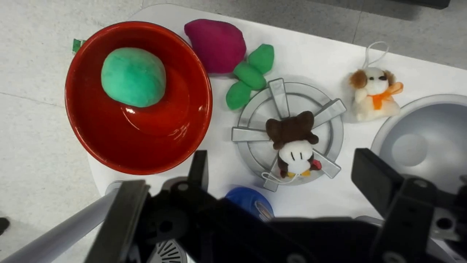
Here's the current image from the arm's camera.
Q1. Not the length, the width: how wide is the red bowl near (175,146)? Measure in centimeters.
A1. 16.4 centimeters.

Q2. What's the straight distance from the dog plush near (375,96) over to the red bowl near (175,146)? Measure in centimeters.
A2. 25.4 centimeters.

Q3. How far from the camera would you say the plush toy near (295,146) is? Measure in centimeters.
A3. 30.5 centimeters.

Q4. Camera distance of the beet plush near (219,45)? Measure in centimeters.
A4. 32.8 centimeters.

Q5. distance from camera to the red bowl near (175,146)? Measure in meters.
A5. 0.352 meters.

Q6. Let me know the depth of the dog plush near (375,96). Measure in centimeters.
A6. 31.4 centimeters.

